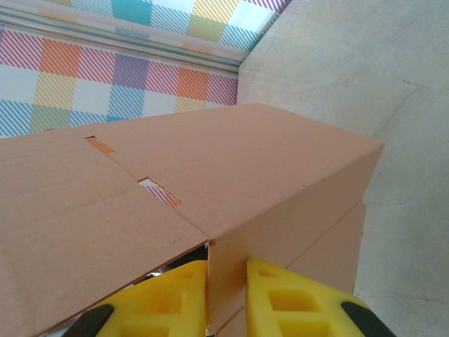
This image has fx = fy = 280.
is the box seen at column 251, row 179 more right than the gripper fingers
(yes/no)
Yes.
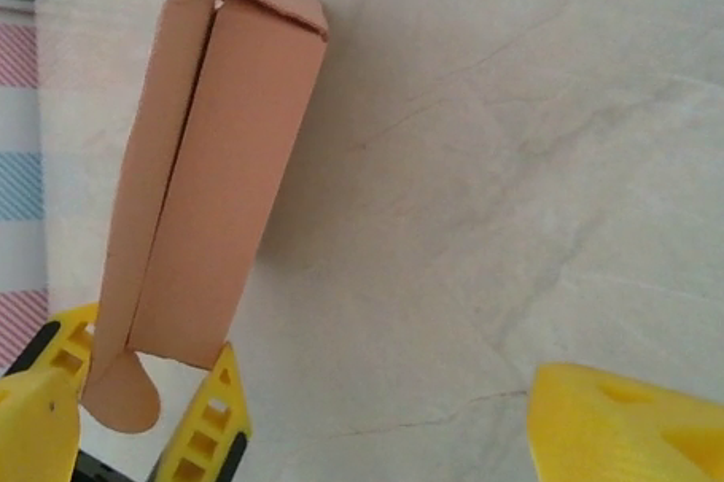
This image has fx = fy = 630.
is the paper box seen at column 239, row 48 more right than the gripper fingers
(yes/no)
No.
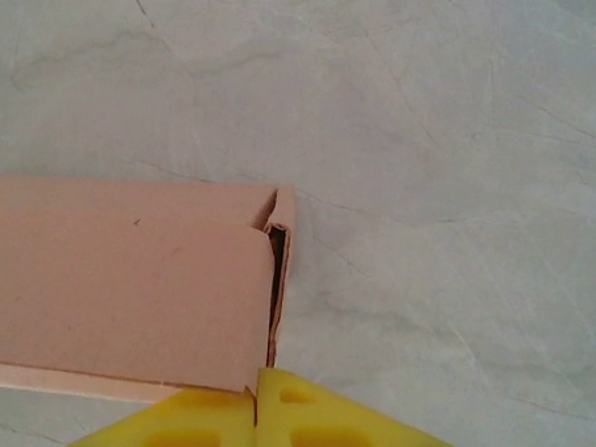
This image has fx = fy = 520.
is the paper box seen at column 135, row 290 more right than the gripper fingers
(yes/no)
No.
